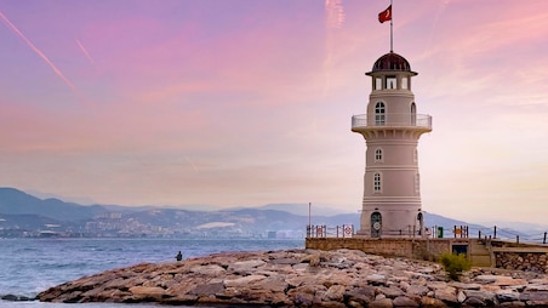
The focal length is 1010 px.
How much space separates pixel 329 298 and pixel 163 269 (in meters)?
10.3

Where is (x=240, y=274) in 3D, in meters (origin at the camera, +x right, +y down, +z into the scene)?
(-1.50, 5.45, 45.72)

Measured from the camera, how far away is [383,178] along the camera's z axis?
54336 millimetres

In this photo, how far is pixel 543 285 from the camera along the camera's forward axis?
141 ft

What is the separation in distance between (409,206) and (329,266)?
975 cm

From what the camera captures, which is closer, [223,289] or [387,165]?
[223,289]

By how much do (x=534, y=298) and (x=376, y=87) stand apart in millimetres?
17786

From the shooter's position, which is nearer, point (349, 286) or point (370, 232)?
point (349, 286)

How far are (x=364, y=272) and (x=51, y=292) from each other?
15.3 m

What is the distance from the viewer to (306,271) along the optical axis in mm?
45493

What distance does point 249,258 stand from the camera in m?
49.3

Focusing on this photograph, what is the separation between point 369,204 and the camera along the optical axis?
180 feet

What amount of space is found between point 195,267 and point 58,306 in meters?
6.52

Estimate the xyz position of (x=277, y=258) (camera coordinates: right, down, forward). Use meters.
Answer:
(0.15, 4.98, 48.00)

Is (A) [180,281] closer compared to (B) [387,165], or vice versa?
(A) [180,281]

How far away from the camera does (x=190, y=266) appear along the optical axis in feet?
157

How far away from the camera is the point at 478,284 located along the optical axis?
43.9m

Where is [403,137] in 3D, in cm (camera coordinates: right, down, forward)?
(698, -88, 5435)

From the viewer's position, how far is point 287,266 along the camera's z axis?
46456 mm

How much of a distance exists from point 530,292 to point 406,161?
45.5 ft

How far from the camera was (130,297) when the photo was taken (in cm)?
4455
